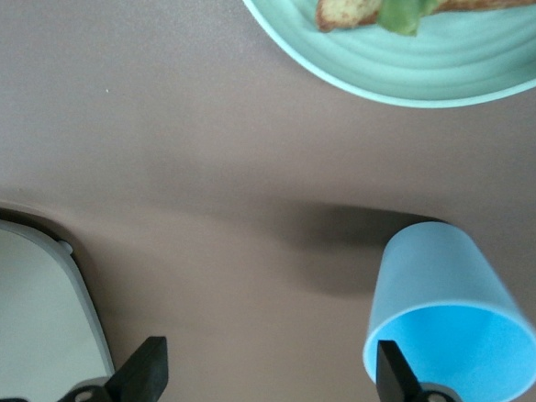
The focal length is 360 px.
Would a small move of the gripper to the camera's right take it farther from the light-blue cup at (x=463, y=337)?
no
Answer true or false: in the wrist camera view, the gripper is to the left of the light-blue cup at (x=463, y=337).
true
